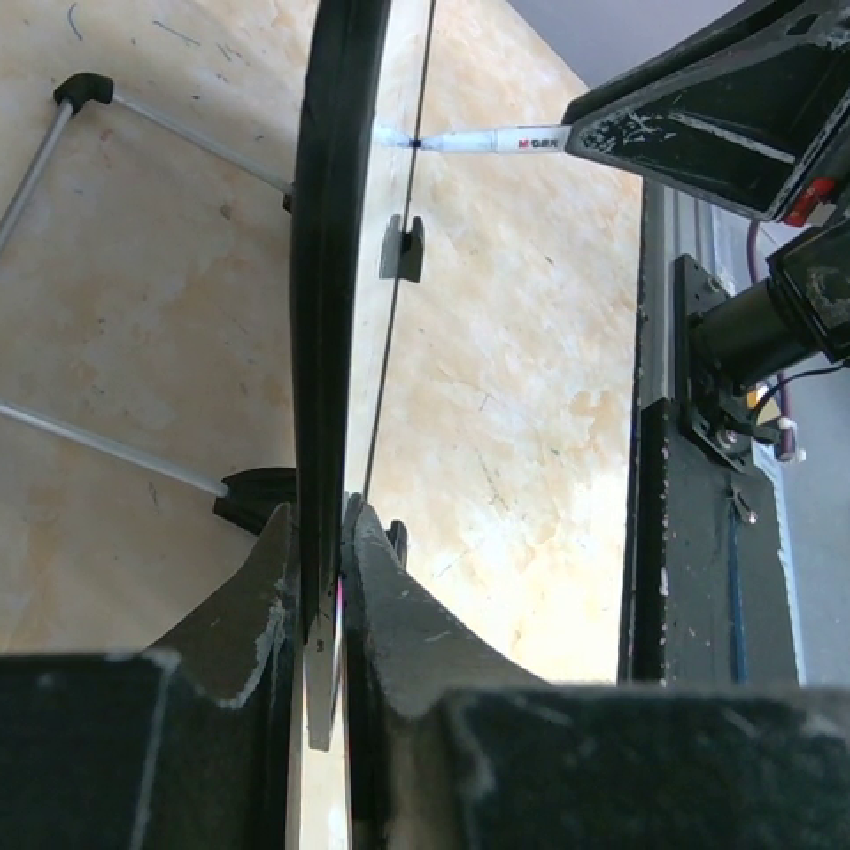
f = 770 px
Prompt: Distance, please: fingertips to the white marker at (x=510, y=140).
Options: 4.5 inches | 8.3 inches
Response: 8.3 inches

